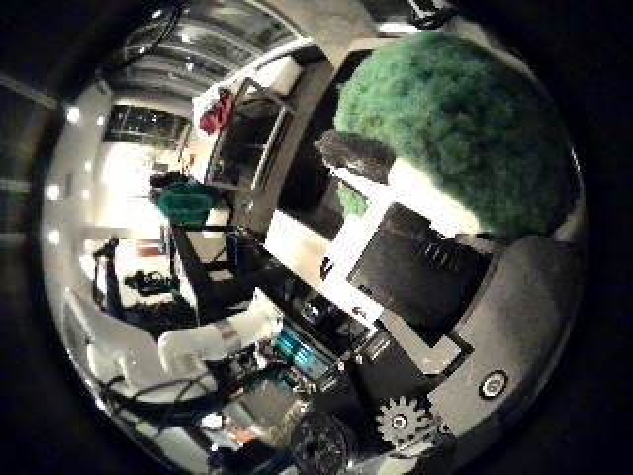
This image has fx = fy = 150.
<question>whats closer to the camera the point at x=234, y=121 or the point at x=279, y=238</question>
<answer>Comparing the point at x=234, y=121 with the point at x=279, y=238, the nearer to the camera is the point at x=279, y=238.</answer>
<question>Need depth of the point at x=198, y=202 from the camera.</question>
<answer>The point at x=198, y=202 sits 142 cm from the camera.</answer>
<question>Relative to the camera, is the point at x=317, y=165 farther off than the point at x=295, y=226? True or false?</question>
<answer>false</answer>
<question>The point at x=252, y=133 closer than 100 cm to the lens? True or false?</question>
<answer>false</answer>
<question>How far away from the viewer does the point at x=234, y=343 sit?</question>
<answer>The point at x=234, y=343 sits 30 cm from the camera.</answer>
